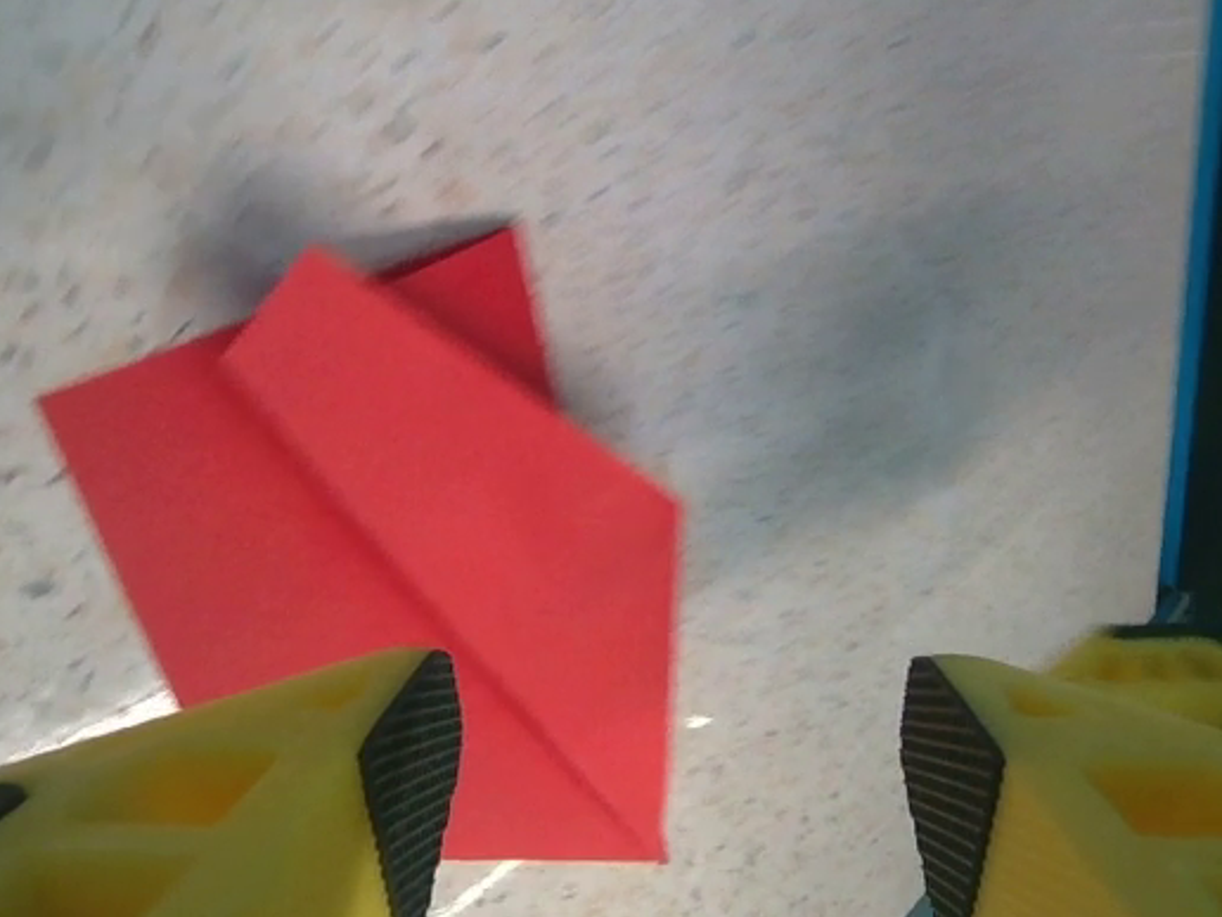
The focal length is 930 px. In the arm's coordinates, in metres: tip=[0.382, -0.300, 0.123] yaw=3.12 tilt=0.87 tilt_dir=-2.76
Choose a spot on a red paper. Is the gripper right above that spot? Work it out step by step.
Red paper: at (254, 584)
Spot straight below the gripper: (252, 480)
Error right in the picture ≈ -0.001 m
Error up in the picture ≈ -0.020 m
Picture right, in the arm's axes = (cos(yaw), sin(yaw)) = (cos(3.12), sin(3.12)) = (-1.000, 0.022)
Picture up, in the arm's axes = (-sin(yaw), cos(yaw)) = (-0.022, -1.000)
Move = error right × picture right + error up × picture up = -0.001 × (-1.000, 0.022) + (-0.020) × (-0.022, -1.000) = (0.001, 0.020) m
New position = tip + move = (0.382, -0.300) + (0.001, 0.020) = (0.383, -0.280) m
Distance to move = √(0.001² + 0.020²) = 0.02002 m
Lined up (within 0.02 m)? 0.02002 ≥ 0.02, so no
